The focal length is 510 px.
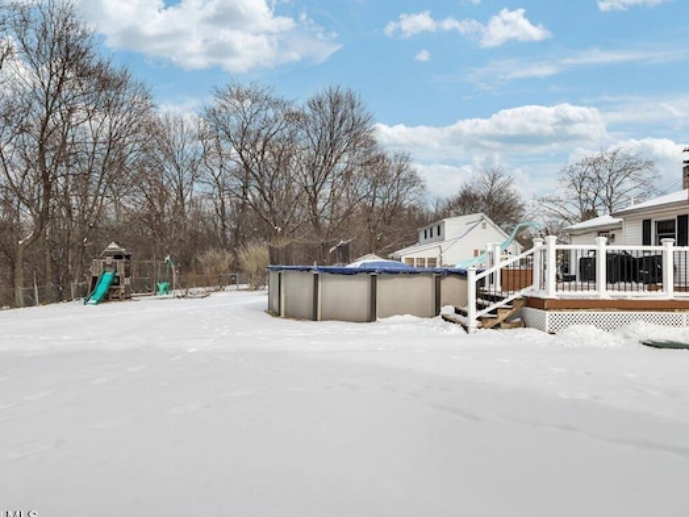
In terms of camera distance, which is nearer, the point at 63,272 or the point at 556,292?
the point at 556,292

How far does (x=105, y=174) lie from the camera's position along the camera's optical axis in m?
25.2

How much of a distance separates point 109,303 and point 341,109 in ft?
89.8

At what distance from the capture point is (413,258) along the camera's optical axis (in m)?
38.3

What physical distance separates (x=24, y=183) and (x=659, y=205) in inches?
964

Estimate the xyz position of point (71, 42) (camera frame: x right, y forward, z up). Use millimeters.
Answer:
(-12110, 22092, 9571)

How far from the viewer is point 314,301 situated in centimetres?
1271

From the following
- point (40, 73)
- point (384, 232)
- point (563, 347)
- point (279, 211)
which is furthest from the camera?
point (384, 232)

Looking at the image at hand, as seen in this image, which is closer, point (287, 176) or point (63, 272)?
point (63, 272)

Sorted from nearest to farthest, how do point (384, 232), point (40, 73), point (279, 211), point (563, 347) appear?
1. point (563, 347)
2. point (40, 73)
3. point (279, 211)
4. point (384, 232)

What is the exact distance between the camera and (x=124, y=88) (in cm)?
2627

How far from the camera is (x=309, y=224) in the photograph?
41029 mm

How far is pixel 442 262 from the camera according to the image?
120 feet

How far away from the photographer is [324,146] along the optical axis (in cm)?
4101

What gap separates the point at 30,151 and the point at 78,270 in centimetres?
590

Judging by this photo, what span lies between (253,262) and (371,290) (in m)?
16.6

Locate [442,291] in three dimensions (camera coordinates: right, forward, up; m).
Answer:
(2.46, 12.86, -0.83)

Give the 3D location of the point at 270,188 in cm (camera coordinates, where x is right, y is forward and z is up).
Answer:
(-585, 3967, 548)

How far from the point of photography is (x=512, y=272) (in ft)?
41.3

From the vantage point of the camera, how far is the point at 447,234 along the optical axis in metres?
40.0

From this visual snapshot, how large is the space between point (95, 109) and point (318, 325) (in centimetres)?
1906

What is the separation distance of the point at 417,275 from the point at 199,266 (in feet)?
76.4

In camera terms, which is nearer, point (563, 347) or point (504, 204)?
point (563, 347)
